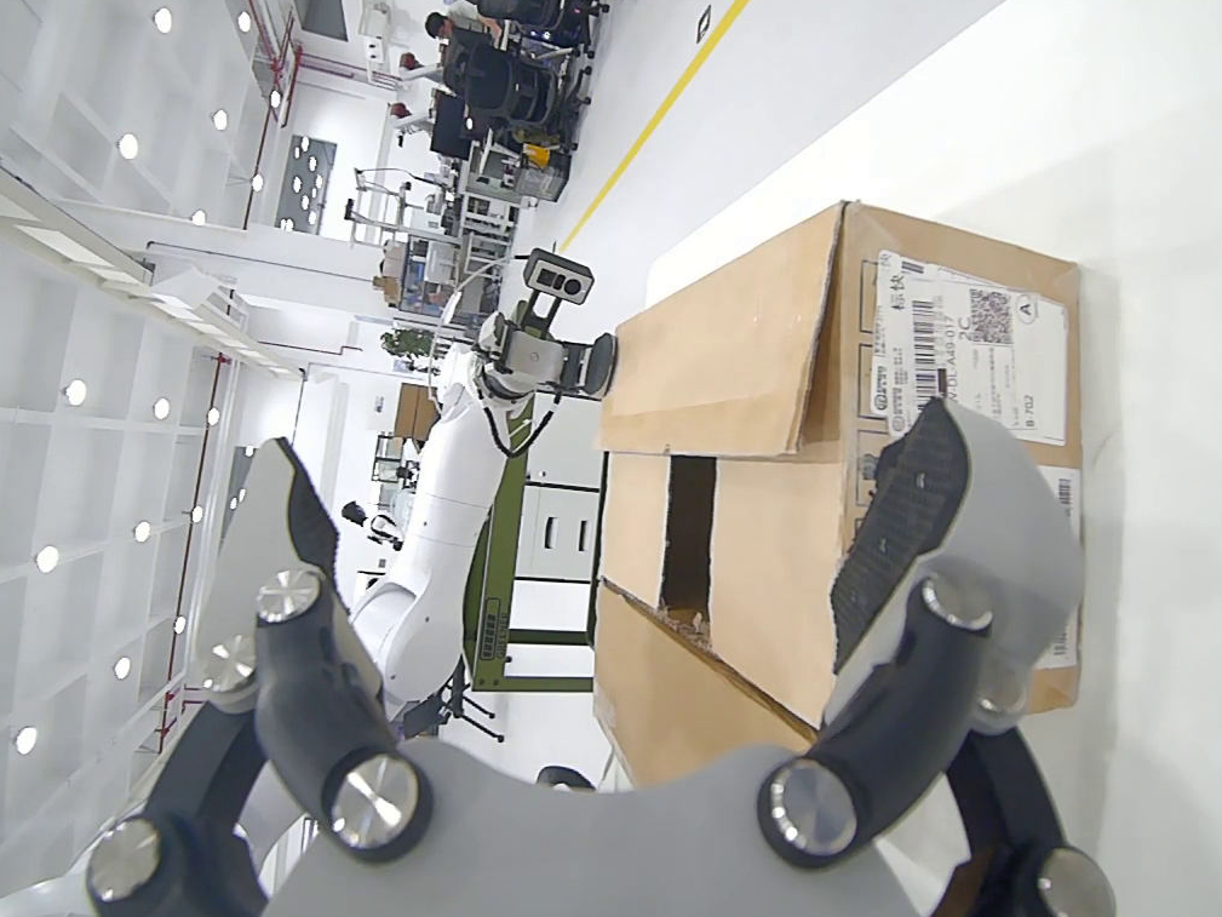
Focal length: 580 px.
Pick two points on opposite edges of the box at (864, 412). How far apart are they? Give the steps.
Actual size ≈ 35.2 cm
Edges: (629, 594), (1062, 260)
Size in pixels = √((1062 − 629)² + (594 − 260)²) = 547 px
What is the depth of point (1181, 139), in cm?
25.3
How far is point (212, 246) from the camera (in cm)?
539.9
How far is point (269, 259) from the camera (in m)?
5.572
